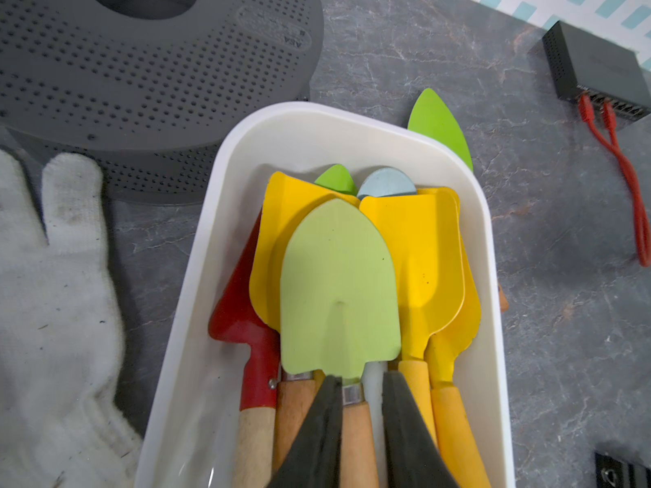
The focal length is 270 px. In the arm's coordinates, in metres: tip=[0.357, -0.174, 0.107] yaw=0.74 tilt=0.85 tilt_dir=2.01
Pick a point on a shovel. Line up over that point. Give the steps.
Shovel: at (237, 326)
Where the gripper would land: (313, 365)
Gap right in the picture ~ -0.047 m
Gap up in the picture ~ 0.023 m
Picture right, in the arm's axes = (cos(yaw), sin(yaw)) = (cos(0.74), sin(0.74)) = (0.738, 0.674)
Picture up, in the arm's axes = (-sin(yaw), cos(yaw)) = (-0.674, 0.738)
Move = gap right * picture right + gap up * picture up = -0.047 * (0.738, 0.674) + 0.023 * (-0.674, 0.738) = (-0.050, -0.015) m
Target = tip + move = (0.357, -0.174) + (-0.050, -0.015) = (0.307, -0.189) m
Distance to move = sqrt((-0.050)**2 + (-0.015)**2) = 0.052 m
Lined up to begin with (within 0.02 m)? 0.052 >= 0.02, so no
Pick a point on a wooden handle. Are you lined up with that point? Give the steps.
Wooden handle: at (296, 392)
Where the gripper would land: (313, 365)
Gap right in the picture ~ -0.016 m
Gap up in the picture ~ -0.007 m
Picture right, in the arm's axes = (cos(yaw), sin(yaw)) = (cos(0.74), sin(0.74)) = (0.738, 0.674)
Picture up, in the arm's axes = (-sin(yaw), cos(yaw)) = (-0.674, 0.738)
Move = gap right * picture right + gap up * picture up = -0.016 * (0.738, 0.674) + (-0.007) * (-0.674, 0.738) = (-0.007, -0.016) m
Target = tip + move = (0.357, -0.174) + (-0.007, -0.016) = (0.350, -0.190) m
Distance to move = sqrt((-0.007)**2 + (-0.016)**2) = 0.017 m
Lined up (within 0.02 m)? 0.017 < 0.02, so yes
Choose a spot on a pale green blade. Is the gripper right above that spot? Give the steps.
Pale green blade: at (337, 283)
Where the gripper would land: (313, 365)
Gap right in the picture ~ -0.001 m
Gap up in the picture ~ 0.040 m
Picture right, in the arm's axes = (cos(yaw), sin(yaw)) = (cos(0.74), sin(0.74)) = (0.738, 0.674)
Picture up, in the arm's axes = (-sin(yaw), cos(yaw)) = (-0.674, 0.738)
Move = gap right * picture right + gap up * picture up = -0.001 * (0.738, 0.674) + 0.040 * (-0.674, 0.738) = (-0.028, 0.029) m
Target = tip + move = (0.357, -0.174) + (-0.028, 0.029) = (0.329, -0.145) m
Distance to move = sqrt((-0.028)**2 + 0.029**2) = 0.040 m
Lined up (within 0.02 m)? 0.040 >= 0.02, so no
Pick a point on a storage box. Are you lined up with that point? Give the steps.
Storage box: at (294, 138)
Where the gripper would land: (313, 365)
Gap right in the picture ~ -0.027 m
Gap up in the picture ~ 0.118 m
Picture right, in the arm's axes = (cos(yaw), sin(yaw)) = (cos(0.74), sin(0.74)) = (0.738, 0.674)
Picture up, in the arm's axes = (-sin(yaw), cos(yaw)) = (-0.674, 0.738)
Move = gap right * picture right + gap up * picture up = -0.027 * (0.738, 0.674) + 0.118 * (-0.674, 0.738) = (-0.099, 0.069) m
Target = tip + move = (0.357, -0.174) + (-0.099, 0.069) = (0.258, -0.105) m
Distance to move = sqrt((-0.099)**2 + 0.069**2) = 0.121 m
Lined up (within 0.02 m)? 0.121 >= 0.02, so no
